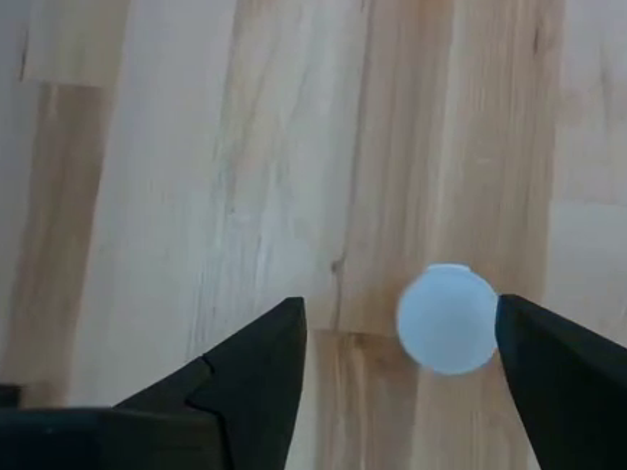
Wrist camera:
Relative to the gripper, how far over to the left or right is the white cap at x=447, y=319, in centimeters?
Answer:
Approximately 1.2 cm to the right.
